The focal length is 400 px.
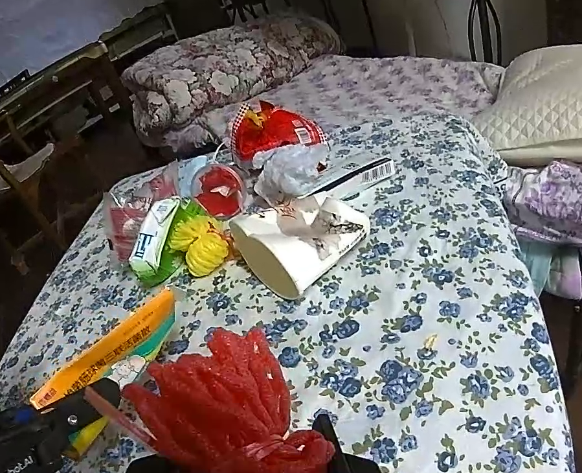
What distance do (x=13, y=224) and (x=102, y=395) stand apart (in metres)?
1.793

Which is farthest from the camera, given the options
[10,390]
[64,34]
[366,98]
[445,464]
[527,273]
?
[64,34]

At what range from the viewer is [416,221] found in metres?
0.317

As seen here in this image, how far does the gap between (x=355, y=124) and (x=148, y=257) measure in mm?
323

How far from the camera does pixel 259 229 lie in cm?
29.3

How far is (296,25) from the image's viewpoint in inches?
58.33

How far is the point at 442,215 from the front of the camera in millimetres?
315

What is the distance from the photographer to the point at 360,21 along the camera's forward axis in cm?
173.5

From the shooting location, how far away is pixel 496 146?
0.547 meters

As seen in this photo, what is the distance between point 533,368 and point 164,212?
0.291 meters

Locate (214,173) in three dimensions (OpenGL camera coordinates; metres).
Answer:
(-0.073, 0.063, -0.385)

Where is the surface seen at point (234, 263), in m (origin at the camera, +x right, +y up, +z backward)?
(-0.048, -0.023, -0.338)

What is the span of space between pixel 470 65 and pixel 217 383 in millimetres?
1260

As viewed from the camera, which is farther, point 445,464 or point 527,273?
point 527,273

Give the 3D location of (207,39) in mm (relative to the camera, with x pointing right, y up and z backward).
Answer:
(-317, 837, -1493)

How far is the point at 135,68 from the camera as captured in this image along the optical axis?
1.396 m

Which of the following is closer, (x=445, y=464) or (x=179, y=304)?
(x=445, y=464)

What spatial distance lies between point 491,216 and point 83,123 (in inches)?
140.13

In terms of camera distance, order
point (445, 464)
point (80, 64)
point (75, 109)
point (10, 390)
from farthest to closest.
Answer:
point (75, 109) → point (80, 64) → point (10, 390) → point (445, 464)

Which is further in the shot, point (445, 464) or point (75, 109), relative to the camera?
point (75, 109)

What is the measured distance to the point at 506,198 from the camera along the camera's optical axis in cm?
51.7

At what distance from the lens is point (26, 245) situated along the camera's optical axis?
1546mm

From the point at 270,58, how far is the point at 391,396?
1426 millimetres
